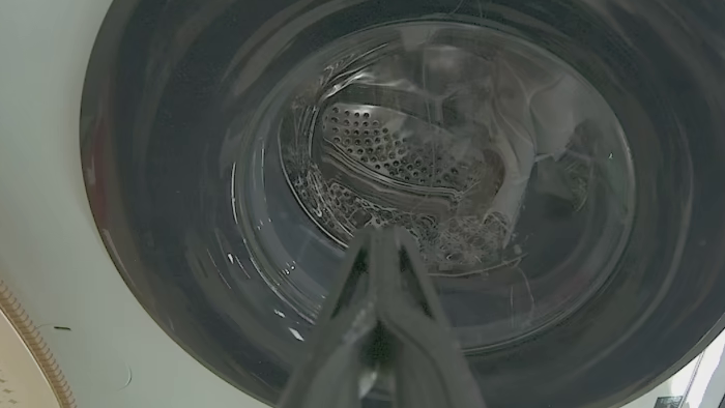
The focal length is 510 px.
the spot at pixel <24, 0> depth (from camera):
13.3 inches
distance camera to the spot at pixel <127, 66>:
12.9 inches
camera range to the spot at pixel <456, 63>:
13.8 inches
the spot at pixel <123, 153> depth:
14.0 inches
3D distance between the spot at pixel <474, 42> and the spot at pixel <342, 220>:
7.9 inches
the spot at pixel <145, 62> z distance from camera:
12.8 inches
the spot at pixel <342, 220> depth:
18.1 inches
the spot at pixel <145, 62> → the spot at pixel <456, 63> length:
8.0 inches
